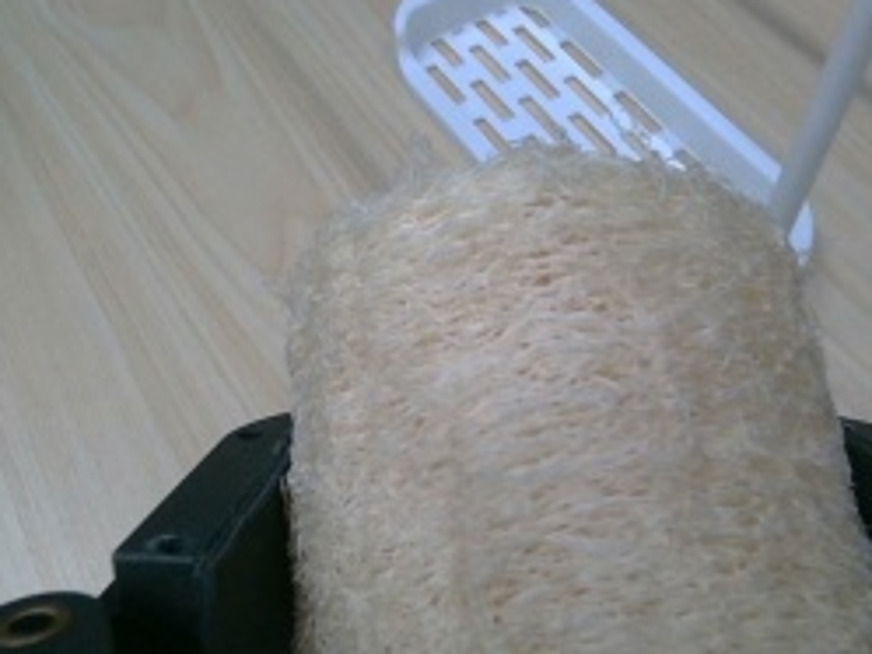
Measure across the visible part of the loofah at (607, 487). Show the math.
True size ≈ 5.8 cm
Endpoints: (288, 487), (849, 487)
Apparent size = 849 - 288 = 561 px
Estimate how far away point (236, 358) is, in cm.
21.3
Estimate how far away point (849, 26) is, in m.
0.136
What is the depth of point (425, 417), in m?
0.072
